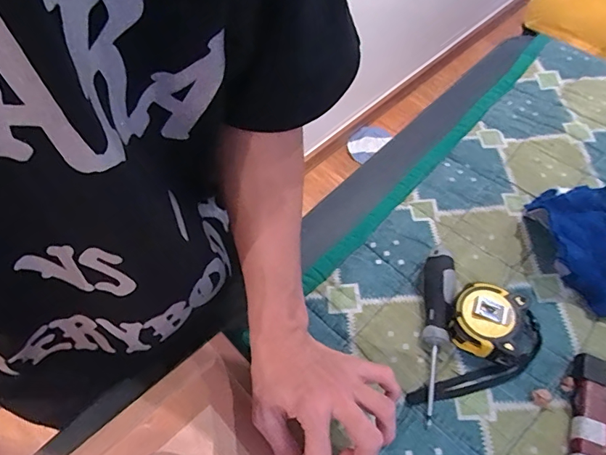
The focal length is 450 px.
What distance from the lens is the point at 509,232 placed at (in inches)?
20.36

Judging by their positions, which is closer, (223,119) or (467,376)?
(223,119)

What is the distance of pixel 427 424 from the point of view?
1.326ft

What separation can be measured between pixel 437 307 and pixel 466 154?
0.226 metres

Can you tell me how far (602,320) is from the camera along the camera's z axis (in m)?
0.453

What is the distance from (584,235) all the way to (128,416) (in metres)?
0.487

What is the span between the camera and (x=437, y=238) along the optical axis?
1.680 feet

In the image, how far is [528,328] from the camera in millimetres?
445

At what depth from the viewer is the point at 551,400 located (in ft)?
1.354

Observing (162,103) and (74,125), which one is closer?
(74,125)

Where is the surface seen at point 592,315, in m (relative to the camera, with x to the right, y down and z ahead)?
(0.287, 0.087, 0.456)

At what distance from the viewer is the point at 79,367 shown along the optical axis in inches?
17.51

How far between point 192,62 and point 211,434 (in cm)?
31.0

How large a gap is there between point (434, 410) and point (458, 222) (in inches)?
8.37

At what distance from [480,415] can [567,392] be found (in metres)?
0.085

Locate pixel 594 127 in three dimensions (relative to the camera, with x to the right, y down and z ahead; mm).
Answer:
(374, -128, 591)

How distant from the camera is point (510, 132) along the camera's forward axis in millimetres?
597

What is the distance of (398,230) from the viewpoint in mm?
517

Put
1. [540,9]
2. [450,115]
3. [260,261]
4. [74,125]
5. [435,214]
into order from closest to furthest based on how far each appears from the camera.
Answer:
[74,125]
[260,261]
[435,214]
[450,115]
[540,9]

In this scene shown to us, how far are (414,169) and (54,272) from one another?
1.381ft

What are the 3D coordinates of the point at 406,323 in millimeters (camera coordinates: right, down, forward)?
(103, 95, 455)

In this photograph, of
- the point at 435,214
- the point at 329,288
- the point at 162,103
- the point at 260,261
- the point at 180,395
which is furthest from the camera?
the point at 435,214
